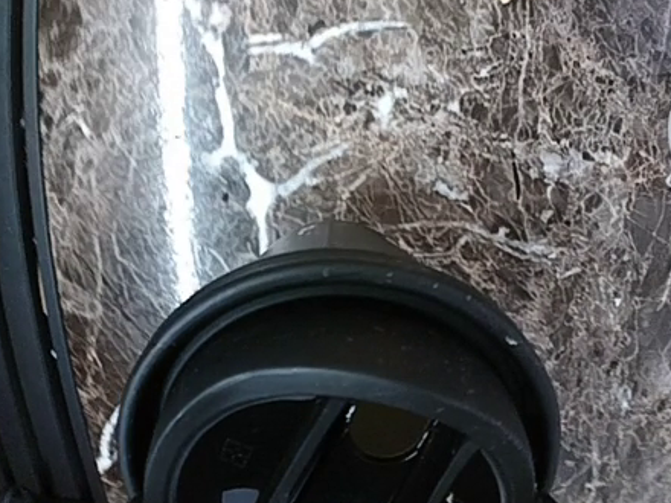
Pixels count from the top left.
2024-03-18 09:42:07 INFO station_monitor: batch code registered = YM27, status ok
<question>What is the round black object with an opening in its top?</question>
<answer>It looks like a black cup or mug with a lid.</answer>
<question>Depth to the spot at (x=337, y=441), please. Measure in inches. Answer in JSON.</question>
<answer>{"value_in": 3.2}</answer>
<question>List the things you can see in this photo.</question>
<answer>A round black lidded object, a brown marbled surface with white veins, and a ridged black strip along the left edge are in view.</answer>
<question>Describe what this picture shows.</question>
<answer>A close view from above shows a dark, round, lidded container in front of a shiny brown stone-patterned surface, with a bright streak of reflected light and a black edge at the left.</answer>
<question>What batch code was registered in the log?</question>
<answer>The registered batch code is YM27.</answer>
